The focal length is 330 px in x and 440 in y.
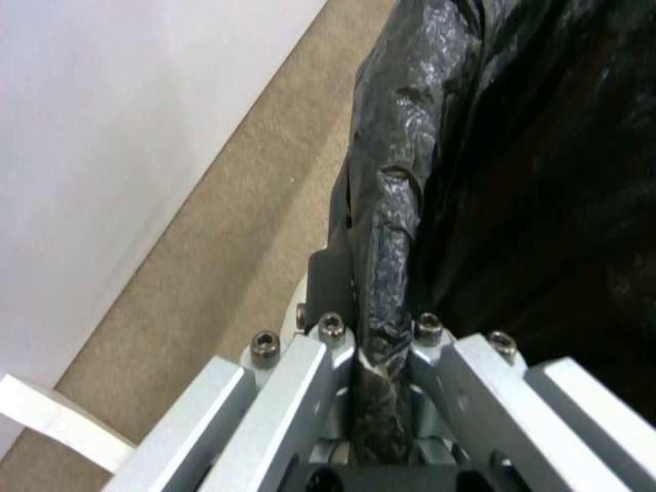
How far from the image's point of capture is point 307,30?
719mm

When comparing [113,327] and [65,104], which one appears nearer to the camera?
[65,104]

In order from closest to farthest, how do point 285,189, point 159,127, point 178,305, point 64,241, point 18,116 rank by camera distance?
point 18,116, point 64,241, point 159,127, point 178,305, point 285,189

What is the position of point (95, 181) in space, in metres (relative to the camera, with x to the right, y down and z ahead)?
(-0.241, -0.050, 0.345)

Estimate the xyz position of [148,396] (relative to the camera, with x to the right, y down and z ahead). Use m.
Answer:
(-0.236, 0.150, 0.438)

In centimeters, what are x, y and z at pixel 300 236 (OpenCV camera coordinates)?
(-4.5, -1.0, 55.7)

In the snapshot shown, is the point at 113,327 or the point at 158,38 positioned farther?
the point at 113,327

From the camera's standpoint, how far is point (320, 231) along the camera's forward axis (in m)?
0.569

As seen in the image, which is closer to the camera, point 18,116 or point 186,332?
point 18,116

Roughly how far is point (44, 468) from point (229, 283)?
27.1cm

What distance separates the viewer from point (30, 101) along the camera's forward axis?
0.253 m

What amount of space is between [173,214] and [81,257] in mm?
153

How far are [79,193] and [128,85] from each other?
0.095 meters

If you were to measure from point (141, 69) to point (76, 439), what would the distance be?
1.037 ft

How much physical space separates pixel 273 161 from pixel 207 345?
260 mm

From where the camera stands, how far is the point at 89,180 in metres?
0.337

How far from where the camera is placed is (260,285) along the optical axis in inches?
20.34

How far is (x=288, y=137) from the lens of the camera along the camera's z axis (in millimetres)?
617

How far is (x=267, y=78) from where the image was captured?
63.1 cm

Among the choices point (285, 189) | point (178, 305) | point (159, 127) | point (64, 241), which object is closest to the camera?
point (64, 241)

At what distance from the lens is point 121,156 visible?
1.199 ft

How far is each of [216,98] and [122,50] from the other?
19.0 centimetres

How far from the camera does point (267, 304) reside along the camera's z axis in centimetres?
51.0
